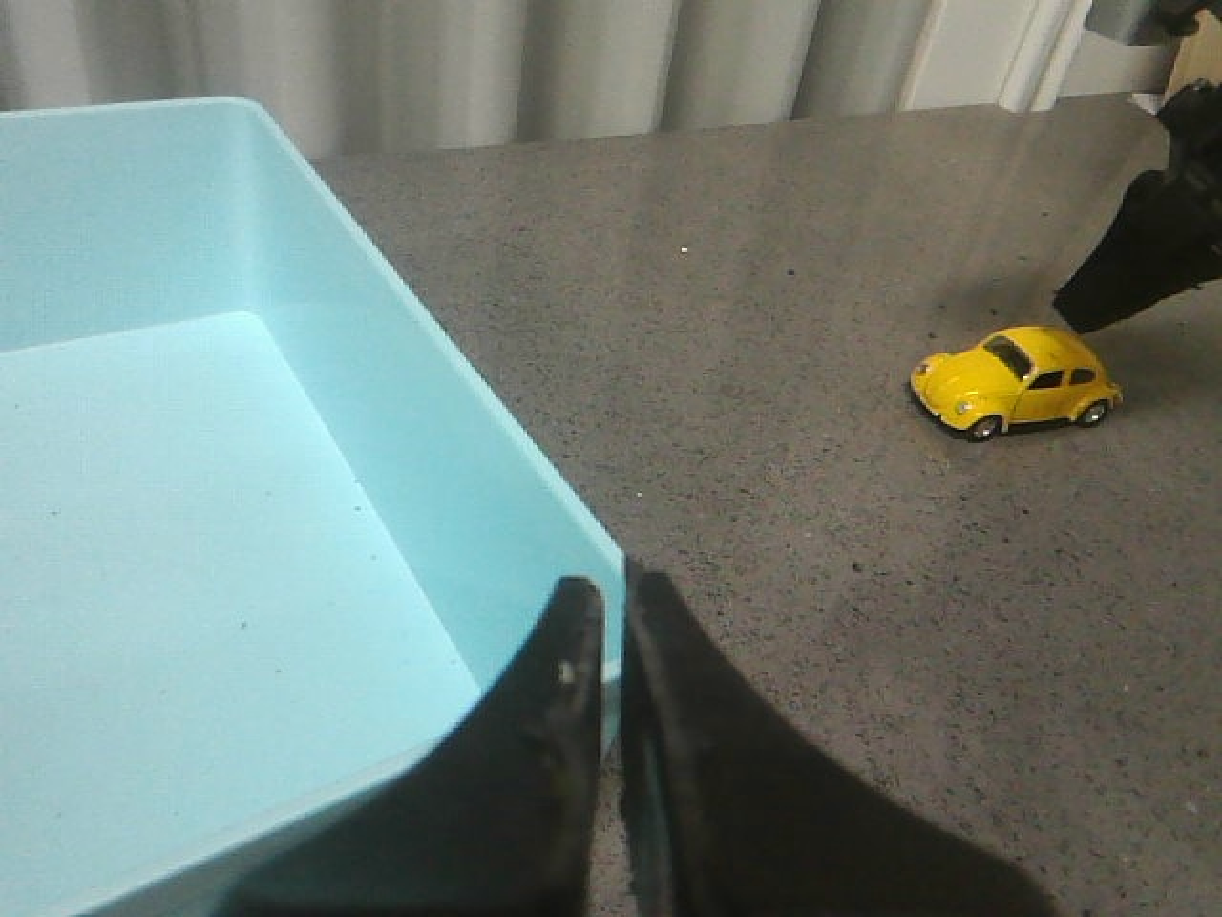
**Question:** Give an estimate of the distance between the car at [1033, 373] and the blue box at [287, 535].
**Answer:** 34.6 centimeters.

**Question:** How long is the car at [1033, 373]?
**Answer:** 9.3 centimeters.

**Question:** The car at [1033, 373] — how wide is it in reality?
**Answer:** 4.8 centimeters.

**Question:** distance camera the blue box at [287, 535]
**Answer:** 33.3 centimeters.

